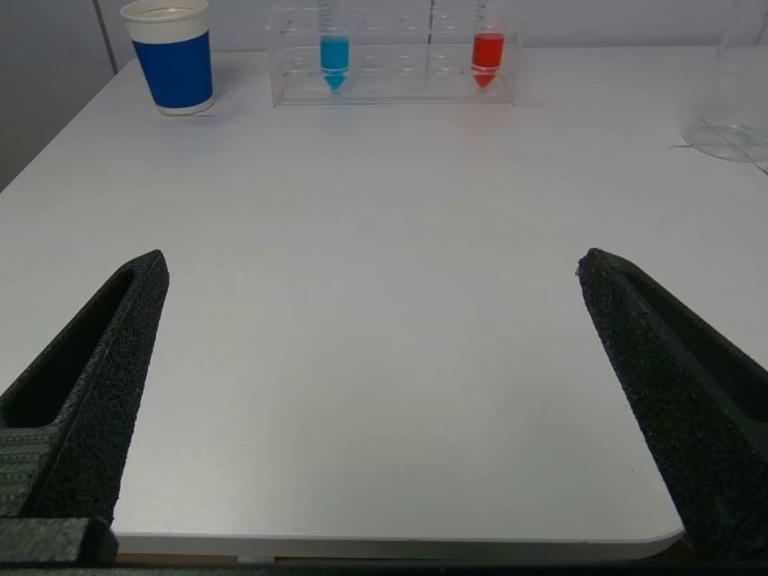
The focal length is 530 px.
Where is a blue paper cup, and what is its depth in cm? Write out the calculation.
Position in the image: (169, 20)
Opposite edges: (138, 58), (210, 53)
Size in pixels = √((210 - 138)² + (58 - 53)²) = 72 px
Actual size ≈ 6.4 cm
Depth = focal length × actual size / size in pixels = 530 × 6.4 / 72 = 47.1 cm
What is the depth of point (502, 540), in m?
0.202
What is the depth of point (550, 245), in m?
0.344
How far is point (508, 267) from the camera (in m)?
0.327
